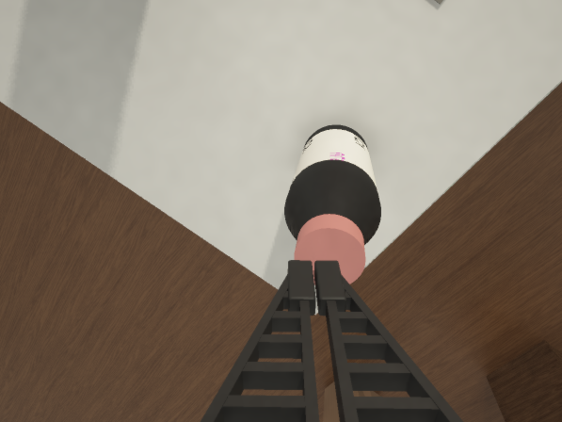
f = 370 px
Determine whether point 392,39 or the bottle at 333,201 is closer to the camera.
The bottle at 333,201 is closer to the camera.
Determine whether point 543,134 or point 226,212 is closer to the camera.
Point 226,212 is closer to the camera.
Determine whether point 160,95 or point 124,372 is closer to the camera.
Point 160,95 is closer to the camera.
